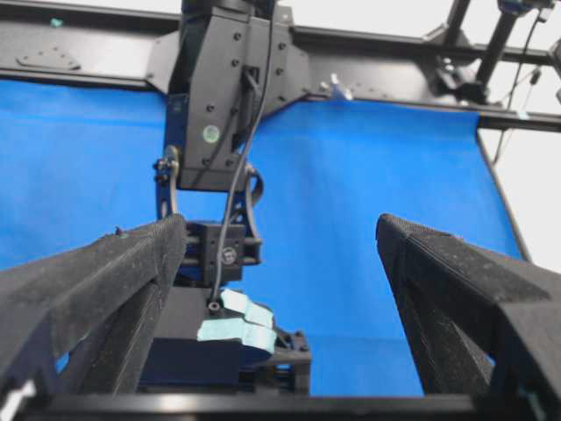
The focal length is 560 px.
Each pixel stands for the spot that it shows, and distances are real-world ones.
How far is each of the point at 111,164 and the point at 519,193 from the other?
1.481 ft

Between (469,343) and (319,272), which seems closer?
(469,343)

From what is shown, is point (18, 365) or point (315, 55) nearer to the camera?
point (18, 365)

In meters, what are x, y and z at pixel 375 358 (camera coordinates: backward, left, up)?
(-0.465, -0.087, -0.127)

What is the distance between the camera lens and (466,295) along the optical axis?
101 mm

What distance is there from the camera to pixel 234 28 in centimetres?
33.4

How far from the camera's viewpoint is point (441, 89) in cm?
76.4

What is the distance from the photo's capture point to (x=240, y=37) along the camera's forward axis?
337 millimetres

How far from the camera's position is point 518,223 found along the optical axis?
0.594m

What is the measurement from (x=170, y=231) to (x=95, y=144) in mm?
490

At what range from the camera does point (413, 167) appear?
0.639m

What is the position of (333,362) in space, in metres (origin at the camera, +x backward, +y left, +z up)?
(-0.458, -0.052, -0.128)

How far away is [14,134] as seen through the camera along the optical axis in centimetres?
60.4

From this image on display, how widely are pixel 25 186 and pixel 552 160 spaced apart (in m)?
0.602

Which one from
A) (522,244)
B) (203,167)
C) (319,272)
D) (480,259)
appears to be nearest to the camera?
(480,259)

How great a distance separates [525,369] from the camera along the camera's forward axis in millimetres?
85

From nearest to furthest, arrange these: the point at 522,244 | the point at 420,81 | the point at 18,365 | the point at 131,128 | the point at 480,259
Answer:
the point at 18,365
the point at 480,259
the point at 522,244
the point at 131,128
the point at 420,81

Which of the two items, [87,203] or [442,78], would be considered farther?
[442,78]

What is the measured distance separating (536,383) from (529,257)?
0.529 metres

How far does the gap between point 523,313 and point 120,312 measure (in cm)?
9.2

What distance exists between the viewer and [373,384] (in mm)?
448

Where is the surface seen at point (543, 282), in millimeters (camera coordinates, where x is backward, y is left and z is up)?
(-101, -49, -14)
